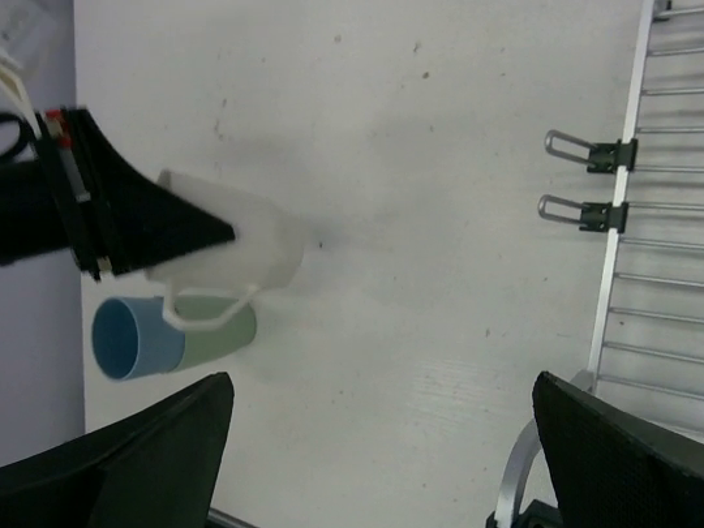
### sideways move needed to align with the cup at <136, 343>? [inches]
left 9.4 in

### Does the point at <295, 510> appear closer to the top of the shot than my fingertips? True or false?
false

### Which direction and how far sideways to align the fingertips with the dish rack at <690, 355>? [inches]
right 8.7 in

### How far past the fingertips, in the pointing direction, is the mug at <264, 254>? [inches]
7.8 in

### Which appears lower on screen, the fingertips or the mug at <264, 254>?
the fingertips

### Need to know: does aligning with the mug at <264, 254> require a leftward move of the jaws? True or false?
true

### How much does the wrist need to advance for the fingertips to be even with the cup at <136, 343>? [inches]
8.2 in

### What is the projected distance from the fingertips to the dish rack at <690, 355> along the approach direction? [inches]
4.9 in

